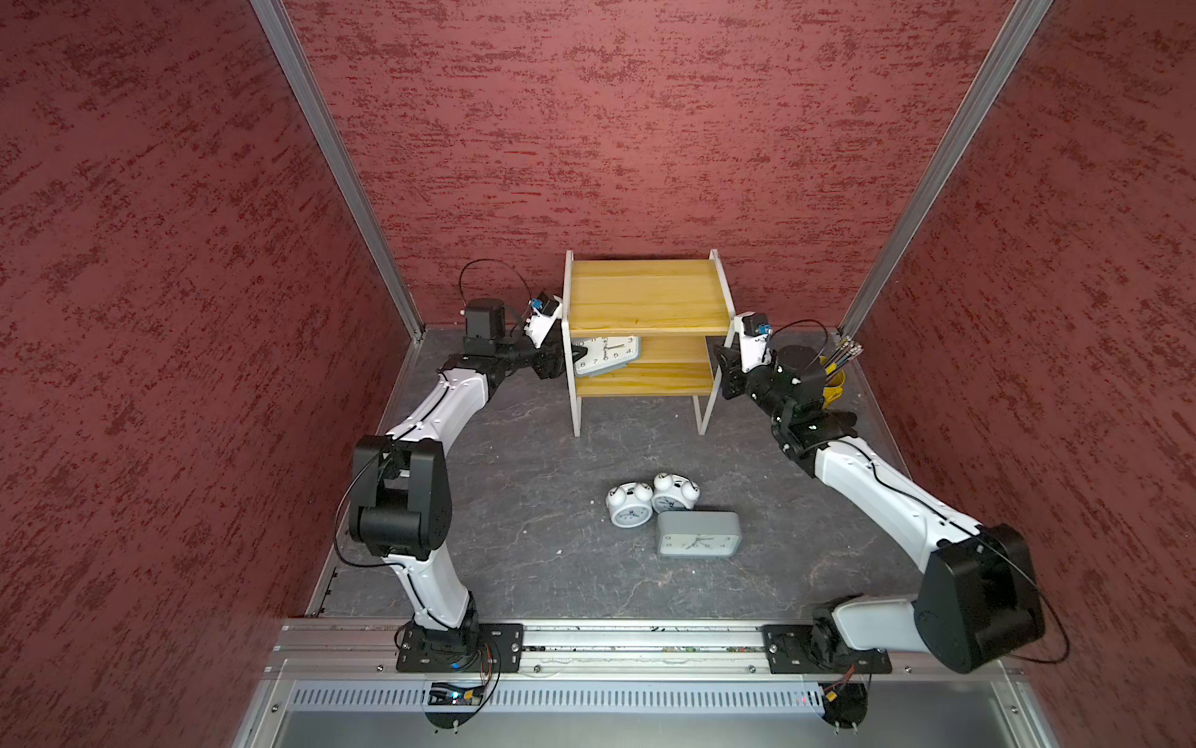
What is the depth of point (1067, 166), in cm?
67.2
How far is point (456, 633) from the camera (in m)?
0.639
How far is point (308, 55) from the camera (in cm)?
77.4
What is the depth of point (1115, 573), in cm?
60.6
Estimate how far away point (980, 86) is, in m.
0.790
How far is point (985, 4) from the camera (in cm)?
72.1
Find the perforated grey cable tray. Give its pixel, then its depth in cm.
(800, 695), 72.0 cm
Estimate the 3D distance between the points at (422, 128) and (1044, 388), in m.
1.159
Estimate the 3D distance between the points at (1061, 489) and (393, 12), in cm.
127.1
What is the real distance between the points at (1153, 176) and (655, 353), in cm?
73.1
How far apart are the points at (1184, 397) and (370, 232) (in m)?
1.355
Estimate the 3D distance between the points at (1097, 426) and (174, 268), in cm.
125.6
